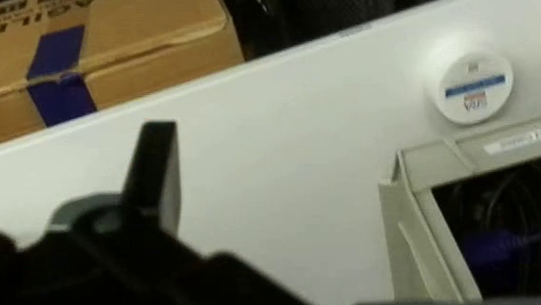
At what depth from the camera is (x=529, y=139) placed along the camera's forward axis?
0.609 metres

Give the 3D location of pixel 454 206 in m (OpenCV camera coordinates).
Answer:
(0.162, 0.047, 0.618)

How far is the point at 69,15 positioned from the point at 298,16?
261 millimetres

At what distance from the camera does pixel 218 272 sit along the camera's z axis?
0.095 metres

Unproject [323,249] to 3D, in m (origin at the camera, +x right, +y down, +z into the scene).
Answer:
(0.050, 0.092, 0.671)

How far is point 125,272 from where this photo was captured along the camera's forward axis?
4.01 inches

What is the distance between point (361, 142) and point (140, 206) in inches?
20.26

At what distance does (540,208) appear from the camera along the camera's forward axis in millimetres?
622

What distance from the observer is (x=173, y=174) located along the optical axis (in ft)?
0.461

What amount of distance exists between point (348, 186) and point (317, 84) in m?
0.108

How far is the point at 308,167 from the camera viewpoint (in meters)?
0.629

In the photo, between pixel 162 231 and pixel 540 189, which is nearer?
pixel 162 231

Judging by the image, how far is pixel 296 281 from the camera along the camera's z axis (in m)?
0.681

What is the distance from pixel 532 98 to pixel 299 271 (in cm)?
27.1

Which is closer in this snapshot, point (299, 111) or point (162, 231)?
point (162, 231)

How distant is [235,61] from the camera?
0.678 metres

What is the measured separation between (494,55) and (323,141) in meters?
0.167

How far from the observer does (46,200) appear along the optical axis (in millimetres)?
597

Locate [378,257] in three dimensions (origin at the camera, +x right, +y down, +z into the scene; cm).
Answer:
(10.5, 10.2, 68.6)

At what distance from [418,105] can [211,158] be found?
0.190 m
